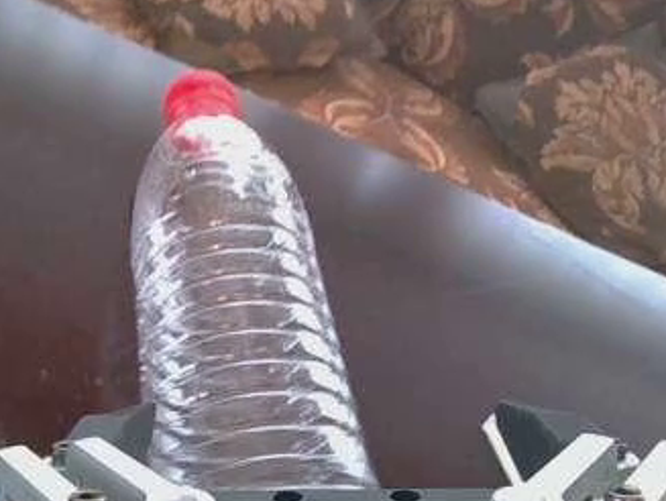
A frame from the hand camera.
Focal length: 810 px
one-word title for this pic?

Bottle

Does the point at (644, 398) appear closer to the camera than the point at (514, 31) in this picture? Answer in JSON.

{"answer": true}

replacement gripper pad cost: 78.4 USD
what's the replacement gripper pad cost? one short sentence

The replacement gripper pad costs 78.4 USD.

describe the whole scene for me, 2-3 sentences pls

A clear ribbed plastic bottle with a red cap is on a dark, shiny surface. Gripper fingers in white and dark grey show along the bottom edge. Beyond the surface there's upholstery with a brownish floral pattern.

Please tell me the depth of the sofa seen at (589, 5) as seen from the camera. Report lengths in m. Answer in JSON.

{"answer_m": 1.32}

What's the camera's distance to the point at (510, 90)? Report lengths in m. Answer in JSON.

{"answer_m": 1.28}

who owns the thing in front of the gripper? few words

Can't tell from the photo.

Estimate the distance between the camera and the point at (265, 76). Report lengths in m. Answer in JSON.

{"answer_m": 1.16}

